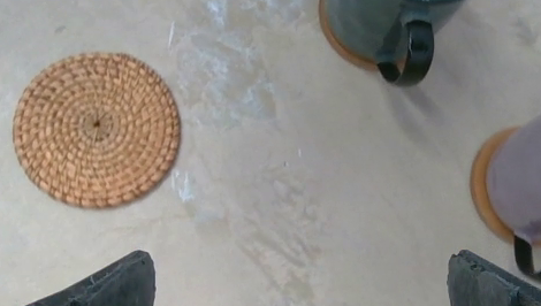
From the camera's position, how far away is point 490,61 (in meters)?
0.38

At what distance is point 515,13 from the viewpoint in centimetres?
39.3

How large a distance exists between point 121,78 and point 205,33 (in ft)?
0.22

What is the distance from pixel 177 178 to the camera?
1.133ft

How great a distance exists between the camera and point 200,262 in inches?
13.09

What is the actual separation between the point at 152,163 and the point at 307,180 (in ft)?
0.35

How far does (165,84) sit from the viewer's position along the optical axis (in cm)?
35.8

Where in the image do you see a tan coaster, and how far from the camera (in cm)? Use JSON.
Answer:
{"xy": [328, 30], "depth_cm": 37.0}

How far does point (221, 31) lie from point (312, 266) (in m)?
0.18

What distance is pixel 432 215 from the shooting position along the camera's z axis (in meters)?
0.35

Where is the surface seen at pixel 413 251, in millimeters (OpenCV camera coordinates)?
(101, 69, 342)

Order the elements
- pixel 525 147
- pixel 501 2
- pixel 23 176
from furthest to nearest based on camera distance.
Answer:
1. pixel 501 2
2. pixel 23 176
3. pixel 525 147

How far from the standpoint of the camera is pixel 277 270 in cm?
33.4

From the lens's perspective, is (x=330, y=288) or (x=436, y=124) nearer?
(x=330, y=288)

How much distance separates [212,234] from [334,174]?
0.310ft

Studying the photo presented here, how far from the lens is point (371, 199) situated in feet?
1.15

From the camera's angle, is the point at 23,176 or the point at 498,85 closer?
the point at 23,176

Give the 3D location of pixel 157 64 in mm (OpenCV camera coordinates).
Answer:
(-78, -60, 364)
